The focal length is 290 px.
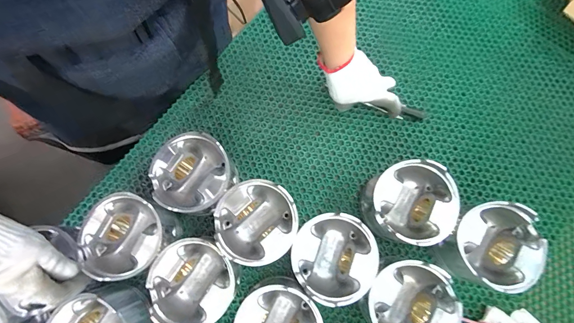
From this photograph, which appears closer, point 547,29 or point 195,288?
point 195,288

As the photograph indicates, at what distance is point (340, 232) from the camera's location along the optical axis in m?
0.43

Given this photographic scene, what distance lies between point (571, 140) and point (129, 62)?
68.0cm

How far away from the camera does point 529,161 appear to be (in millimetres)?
501

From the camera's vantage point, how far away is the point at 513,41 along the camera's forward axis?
541 millimetres

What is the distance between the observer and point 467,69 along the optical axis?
535 mm

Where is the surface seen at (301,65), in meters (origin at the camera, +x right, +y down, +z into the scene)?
(0.025, -0.174, 0.533)

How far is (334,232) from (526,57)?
46.8 centimetres

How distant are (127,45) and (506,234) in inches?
20.74

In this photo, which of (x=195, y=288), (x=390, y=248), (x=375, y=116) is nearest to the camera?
(x=195, y=288)

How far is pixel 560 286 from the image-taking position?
45.3 centimetres

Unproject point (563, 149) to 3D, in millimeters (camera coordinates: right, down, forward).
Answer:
(463, -20, 505)

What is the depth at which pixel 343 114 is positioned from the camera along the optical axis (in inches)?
20.23

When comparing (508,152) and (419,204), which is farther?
(508,152)

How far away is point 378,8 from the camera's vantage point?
556 mm

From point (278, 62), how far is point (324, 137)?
0.540 feet

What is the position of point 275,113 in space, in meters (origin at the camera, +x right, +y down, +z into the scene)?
(-0.020, -0.085, 0.513)

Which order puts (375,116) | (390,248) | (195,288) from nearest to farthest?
1. (195,288)
2. (390,248)
3. (375,116)

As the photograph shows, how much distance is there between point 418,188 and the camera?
447 millimetres

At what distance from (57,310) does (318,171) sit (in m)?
0.41

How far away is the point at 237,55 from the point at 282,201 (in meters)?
0.29

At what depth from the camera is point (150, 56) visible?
322 mm

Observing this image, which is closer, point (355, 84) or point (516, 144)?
point (355, 84)
